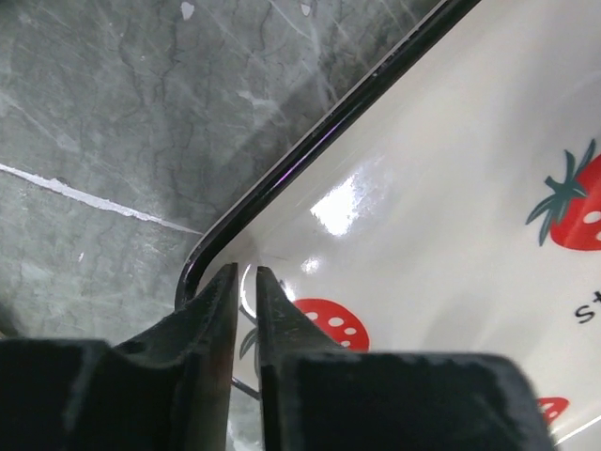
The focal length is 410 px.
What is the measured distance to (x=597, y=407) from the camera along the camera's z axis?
0.239m

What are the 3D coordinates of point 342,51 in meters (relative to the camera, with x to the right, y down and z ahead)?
(0.013, -0.055, 0.131)

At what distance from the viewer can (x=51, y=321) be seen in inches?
6.12

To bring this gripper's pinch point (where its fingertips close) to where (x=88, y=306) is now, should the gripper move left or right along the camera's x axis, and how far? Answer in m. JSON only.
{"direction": "left", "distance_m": 0.065}

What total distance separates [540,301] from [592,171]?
0.205 feet

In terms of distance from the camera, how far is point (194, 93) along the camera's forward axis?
0.128m

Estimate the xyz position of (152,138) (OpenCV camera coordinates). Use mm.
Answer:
(-49, -29, 131)

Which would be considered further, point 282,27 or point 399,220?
point 399,220

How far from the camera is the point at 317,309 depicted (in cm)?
17.2

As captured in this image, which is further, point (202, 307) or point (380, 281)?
point (380, 281)

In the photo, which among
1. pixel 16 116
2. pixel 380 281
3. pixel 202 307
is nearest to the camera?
pixel 202 307

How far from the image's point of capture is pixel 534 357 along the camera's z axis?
211 millimetres

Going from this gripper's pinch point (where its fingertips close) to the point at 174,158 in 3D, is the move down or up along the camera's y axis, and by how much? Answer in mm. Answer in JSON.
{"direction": "up", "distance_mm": 41}

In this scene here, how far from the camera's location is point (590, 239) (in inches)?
7.19

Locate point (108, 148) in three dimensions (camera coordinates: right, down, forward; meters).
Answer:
(-0.064, -0.026, 0.130)

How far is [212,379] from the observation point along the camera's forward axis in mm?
91

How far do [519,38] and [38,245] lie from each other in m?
0.180

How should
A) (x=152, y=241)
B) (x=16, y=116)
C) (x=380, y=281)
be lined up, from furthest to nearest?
(x=380, y=281) → (x=152, y=241) → (x=16, y=116)

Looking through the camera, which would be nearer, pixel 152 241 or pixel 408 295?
pixel 152 241

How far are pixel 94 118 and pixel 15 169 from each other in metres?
0.033

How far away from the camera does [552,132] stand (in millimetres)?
156

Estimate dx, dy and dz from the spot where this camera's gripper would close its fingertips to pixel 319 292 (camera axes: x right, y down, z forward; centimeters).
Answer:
(2.7, 0.9, 2.0)

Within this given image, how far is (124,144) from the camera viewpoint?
13.0cm

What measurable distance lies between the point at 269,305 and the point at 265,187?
0.148 feet

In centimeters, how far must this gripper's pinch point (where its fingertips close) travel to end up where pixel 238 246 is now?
1.1

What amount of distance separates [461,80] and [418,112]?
0.017 metres

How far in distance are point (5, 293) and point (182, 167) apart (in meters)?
0.087
